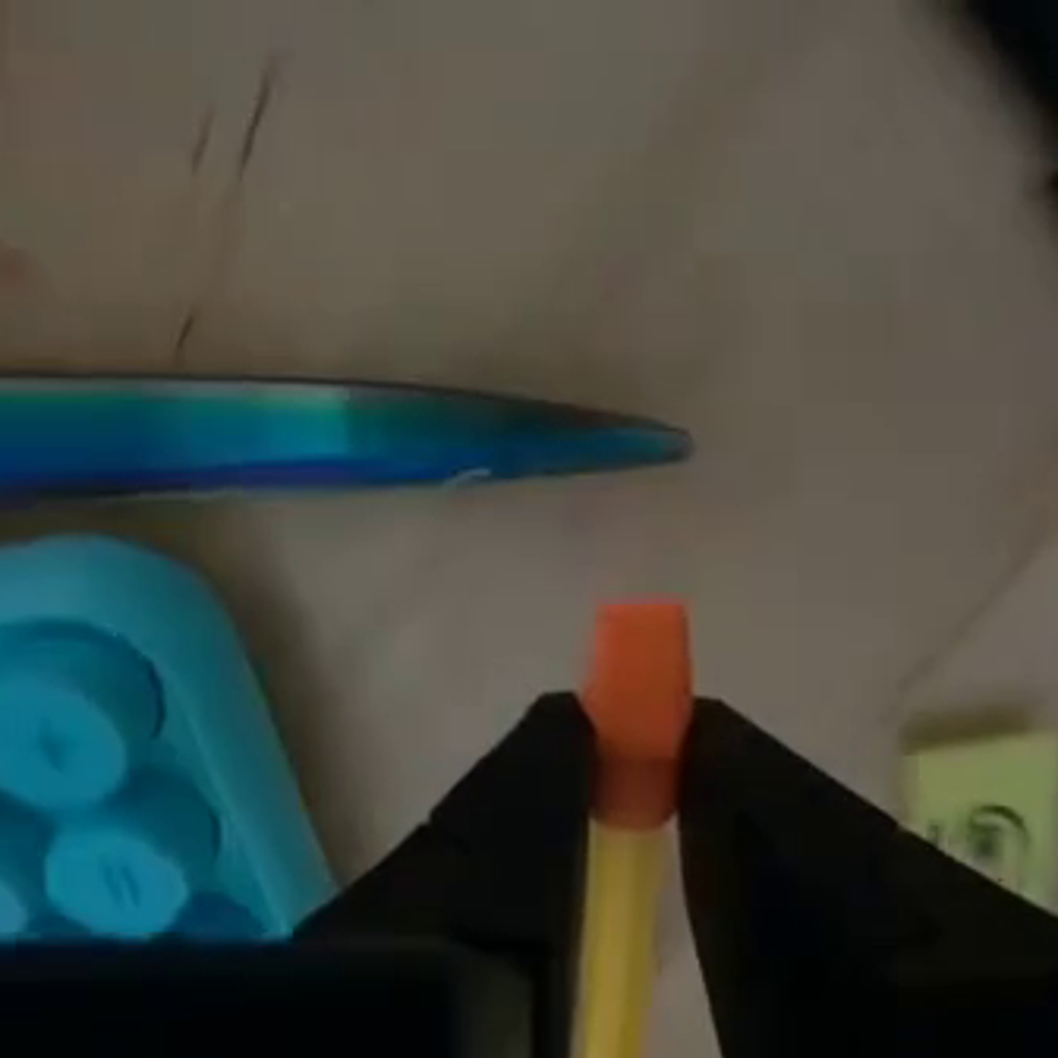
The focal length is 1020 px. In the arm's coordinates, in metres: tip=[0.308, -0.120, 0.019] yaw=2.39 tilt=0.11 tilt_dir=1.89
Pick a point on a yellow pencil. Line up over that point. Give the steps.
Yellow pencil: at (618, 851)
Spot straight below the gripper: (645, 754)
Error right in the image ≈ -0.004 m
Error up in the image ≈ -0.006 m
Image right, in the arm's axes = (cos(yaw), sin(yaw)) = (cos(2.39), sin(2.39)) = (-0.731, 0.683)
Image up, in the arm's axes = (-sin(yaw), cos(yaw)) = (-0.683, -0.731)
Move = error right × image right + error up × image up = -0.004 × (-0.731, 0.683) + (-0.006) × (-0.683, -0.731) = (0.007, 0.002) m
Target = tip + move = (0.308, -0.120) + (0.007, 0.002) = (0.315, -0.118) m
Distance to move = √(0.007² + 0.002²) = 0.007 m
Lined up to begin with (within 0.02 m)? 0.007 < 0.02, so yes
